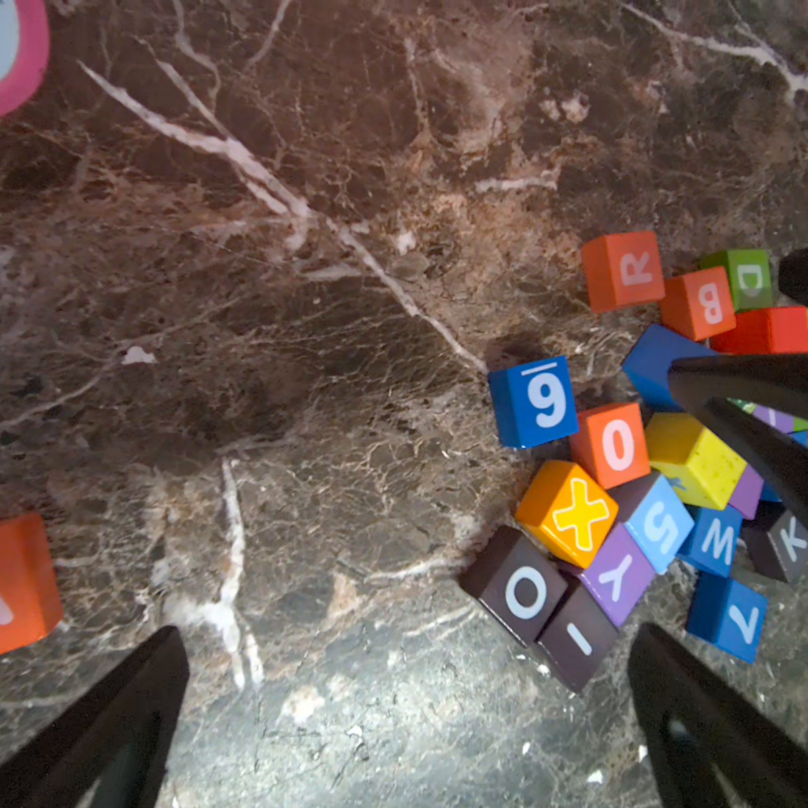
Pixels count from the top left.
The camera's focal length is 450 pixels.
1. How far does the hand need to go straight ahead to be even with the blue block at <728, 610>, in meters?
0.082
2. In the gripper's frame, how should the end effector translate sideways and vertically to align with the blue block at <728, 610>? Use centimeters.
15.1 right, 9.2 down
